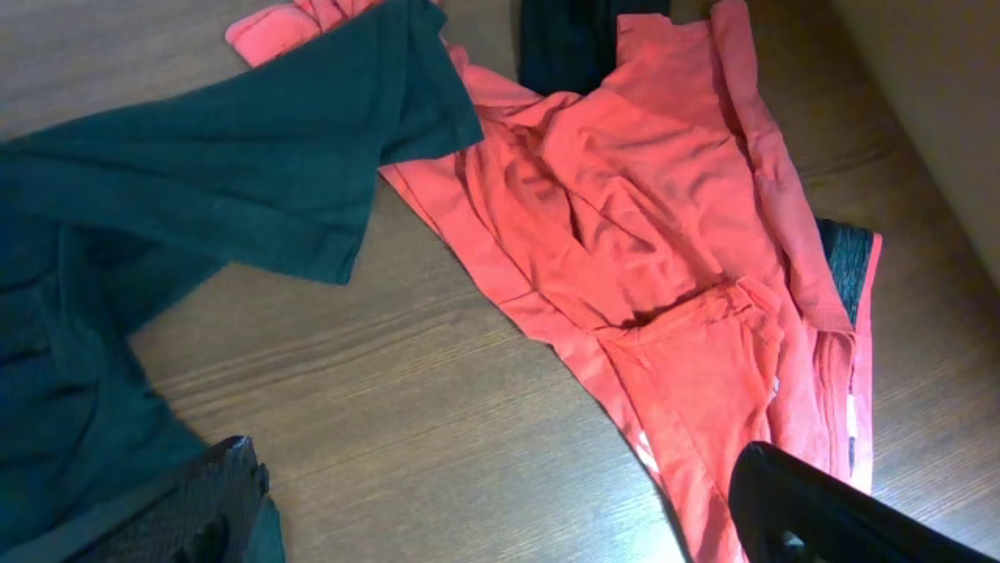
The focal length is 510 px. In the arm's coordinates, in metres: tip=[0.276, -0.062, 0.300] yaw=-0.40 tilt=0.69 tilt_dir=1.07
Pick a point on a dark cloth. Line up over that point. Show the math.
Dark cloth: pixel (164, 188)
Going straight down, the gripper lands at: (462, 424)
Gap right in the image: about -0.238 m
Gap up in the image: about 0.175 m
Image right, in the arm's axes = (cos(yaw), sin(yaw)) = (cos(-0.40), sin(-0.40)) = (0.921, -0.389)
Image up, in the arm's axes = (-sin(yaw), cos(yaw)) = (0.389, 0.921)
Move = gap right * image right + gap up * image up = -0.238 * (0.921, -0.389) + 0.175 * (0.389, 0.921) = (-0.151, 0.254) m
New position = tip + move = (0.276, -0.062) + (-0.151, 0.254) = (0.125, 0.192) m
Distance to move = sqrt((-0.151)^2 + 0.254^2) = 0.295 m
Lined up already (within 0.02 m)? 0.295 >= 0.02, so no
